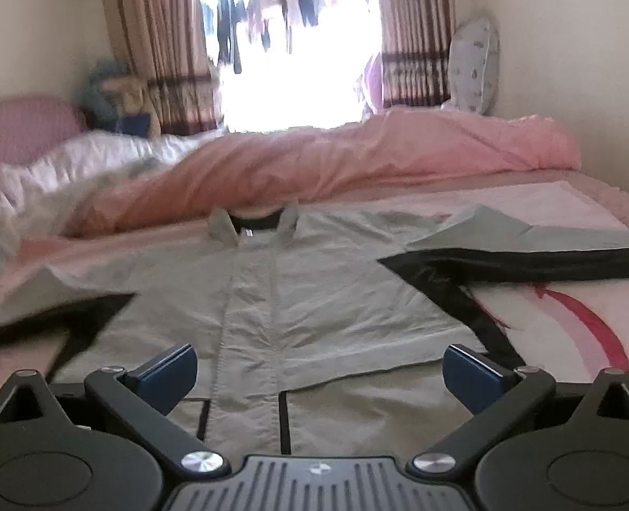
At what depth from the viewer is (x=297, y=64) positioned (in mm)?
3048

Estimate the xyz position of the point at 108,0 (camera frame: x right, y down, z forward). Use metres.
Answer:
(-1.527, -1.865, 2.158)

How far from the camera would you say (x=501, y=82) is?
219.2cm

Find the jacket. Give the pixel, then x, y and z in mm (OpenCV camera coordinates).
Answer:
(317,281), at (4, 33, 508)

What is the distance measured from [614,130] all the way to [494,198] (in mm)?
1122

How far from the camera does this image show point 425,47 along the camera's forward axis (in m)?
2.386

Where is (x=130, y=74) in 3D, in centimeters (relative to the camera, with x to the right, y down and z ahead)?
(-129.3, -126.7, 235.0)

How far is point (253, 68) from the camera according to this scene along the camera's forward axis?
3.087m

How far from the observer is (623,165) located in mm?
1256

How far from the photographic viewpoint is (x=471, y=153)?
0.931 metres

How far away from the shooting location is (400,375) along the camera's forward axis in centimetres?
34.8

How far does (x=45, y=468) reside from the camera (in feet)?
0.153

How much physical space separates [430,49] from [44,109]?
2.468 metres

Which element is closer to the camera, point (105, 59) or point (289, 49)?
point (105, 59)

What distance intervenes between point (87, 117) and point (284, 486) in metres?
2.770

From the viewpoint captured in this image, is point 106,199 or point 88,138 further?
point 88,138

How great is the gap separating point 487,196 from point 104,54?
2.854 meters

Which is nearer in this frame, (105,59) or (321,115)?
(105,59)
